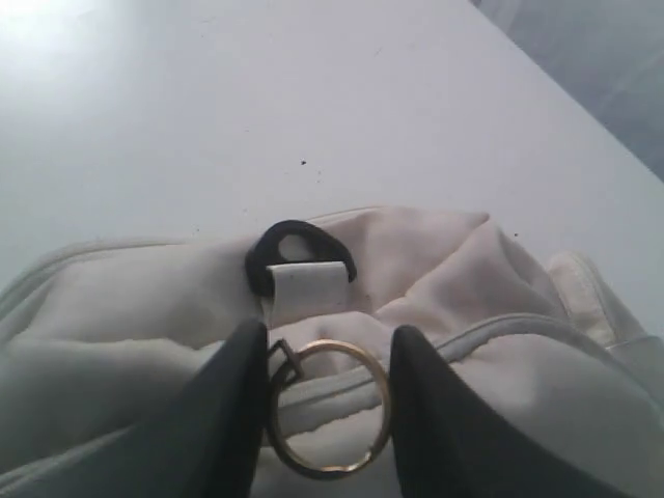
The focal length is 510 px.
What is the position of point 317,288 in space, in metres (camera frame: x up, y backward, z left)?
(-0.021, -0.179, 0.004)

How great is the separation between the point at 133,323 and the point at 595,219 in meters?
0.391

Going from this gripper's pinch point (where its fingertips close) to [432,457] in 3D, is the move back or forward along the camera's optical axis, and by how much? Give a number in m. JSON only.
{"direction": "back", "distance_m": 0.051}

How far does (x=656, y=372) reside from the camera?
23.1 cm

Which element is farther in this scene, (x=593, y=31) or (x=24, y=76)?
(x=593, y=31)

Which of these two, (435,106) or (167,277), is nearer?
(167,277)

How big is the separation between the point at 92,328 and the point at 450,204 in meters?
0.317

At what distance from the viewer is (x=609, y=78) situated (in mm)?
552

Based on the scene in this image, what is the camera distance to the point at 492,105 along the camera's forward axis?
0.487 meters

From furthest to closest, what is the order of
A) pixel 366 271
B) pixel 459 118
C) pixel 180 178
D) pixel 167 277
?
pixel 459 118
pixel 180 178
pixel 366 271
pixel 167 277

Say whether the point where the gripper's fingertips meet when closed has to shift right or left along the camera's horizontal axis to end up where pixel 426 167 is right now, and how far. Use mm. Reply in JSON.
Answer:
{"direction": "right", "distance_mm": 81}

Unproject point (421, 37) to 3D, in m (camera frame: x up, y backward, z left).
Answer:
(0.198, -0.535, -0.095)

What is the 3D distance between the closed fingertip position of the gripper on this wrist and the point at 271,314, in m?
0.050

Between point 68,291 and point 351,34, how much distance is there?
1.452 feet

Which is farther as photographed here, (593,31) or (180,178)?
(593,31)

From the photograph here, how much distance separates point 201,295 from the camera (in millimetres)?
154

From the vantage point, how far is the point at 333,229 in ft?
0.656

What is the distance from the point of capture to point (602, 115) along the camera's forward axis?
56.3 centimetres

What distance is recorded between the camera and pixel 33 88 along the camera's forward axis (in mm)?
415

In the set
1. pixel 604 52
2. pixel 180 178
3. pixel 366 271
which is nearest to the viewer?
pixel 366 271

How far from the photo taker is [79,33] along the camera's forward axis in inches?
18.19

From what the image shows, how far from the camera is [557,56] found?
1.980 ft

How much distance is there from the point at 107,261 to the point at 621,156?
1.531 ft

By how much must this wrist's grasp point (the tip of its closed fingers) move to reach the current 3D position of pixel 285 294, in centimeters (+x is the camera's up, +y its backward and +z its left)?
(1.0, -5.0, 1.4)

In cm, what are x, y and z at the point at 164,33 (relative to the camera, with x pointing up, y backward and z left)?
(18.1, -47.9, 15.4)

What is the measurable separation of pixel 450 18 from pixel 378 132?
211 mm

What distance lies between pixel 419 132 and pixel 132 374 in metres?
0.368
